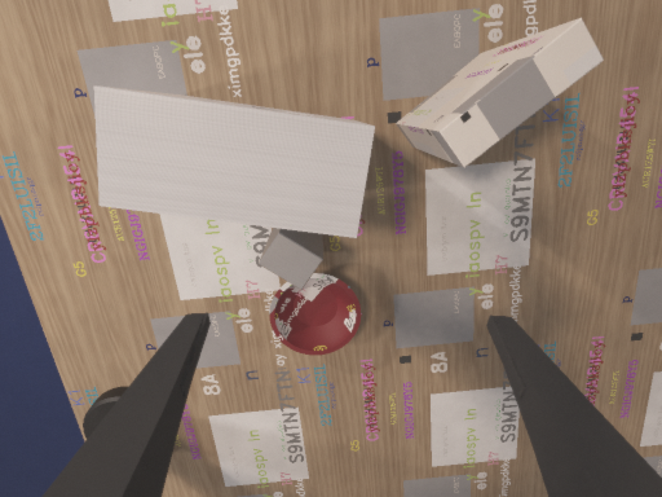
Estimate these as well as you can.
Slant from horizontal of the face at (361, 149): 0°
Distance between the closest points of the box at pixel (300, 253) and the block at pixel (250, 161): 19 millimetres
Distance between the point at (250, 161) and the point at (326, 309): 217 millimetres
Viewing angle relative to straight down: 19°
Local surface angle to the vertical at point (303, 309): 90°
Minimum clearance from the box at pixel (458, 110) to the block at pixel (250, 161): 36 millimetres
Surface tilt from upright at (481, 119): 90°
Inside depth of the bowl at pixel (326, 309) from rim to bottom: 19 millimetres
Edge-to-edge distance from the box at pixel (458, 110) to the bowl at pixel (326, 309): 135 millimetres
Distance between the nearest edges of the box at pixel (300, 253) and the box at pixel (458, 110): 111 millimetres
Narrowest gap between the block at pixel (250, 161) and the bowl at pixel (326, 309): 73 millimetres
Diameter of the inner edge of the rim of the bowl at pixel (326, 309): 78 millimetres
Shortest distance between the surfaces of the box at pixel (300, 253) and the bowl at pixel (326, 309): 12 millimetres
